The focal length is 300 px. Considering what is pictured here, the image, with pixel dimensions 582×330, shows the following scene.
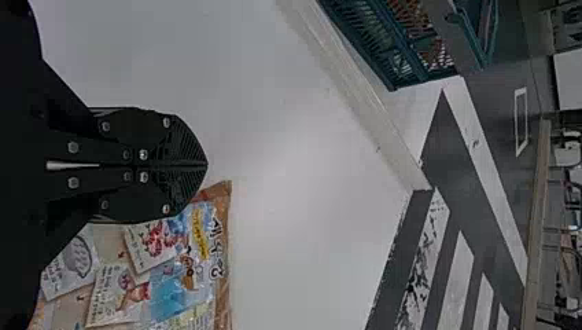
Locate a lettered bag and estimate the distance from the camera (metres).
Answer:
[185,268], 0.250 metres

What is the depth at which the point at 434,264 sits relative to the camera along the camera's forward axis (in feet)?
8.188

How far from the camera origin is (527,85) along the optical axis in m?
5.895

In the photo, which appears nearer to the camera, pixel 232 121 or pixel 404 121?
pixel 232 121

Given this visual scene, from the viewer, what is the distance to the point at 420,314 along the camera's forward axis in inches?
90.20

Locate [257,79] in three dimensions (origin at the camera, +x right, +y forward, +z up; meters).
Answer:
(-0.045, 0.348, 0.099)

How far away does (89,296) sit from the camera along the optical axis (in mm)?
200

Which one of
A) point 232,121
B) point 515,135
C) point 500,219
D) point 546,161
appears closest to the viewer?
point 232,121

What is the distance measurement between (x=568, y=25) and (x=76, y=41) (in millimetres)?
10956

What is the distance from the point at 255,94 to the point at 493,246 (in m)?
4.449

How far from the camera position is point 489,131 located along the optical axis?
3.806 metres

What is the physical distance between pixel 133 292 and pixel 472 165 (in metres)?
3.714

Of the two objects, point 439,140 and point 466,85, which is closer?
point 439,140

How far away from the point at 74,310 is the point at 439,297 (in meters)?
2.949

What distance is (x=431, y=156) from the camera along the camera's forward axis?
8.258 ft

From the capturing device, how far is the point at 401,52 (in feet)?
1.533

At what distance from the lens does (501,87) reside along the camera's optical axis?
4359mm

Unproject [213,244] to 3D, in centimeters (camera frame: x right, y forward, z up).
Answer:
(-7.5, 27.1, -7.3)
